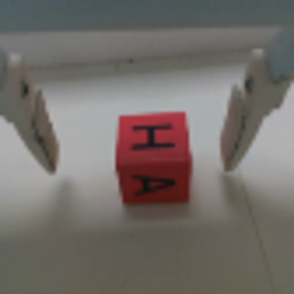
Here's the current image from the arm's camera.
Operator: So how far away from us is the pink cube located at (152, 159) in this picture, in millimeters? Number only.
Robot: 161
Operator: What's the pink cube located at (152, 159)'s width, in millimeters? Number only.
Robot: 31
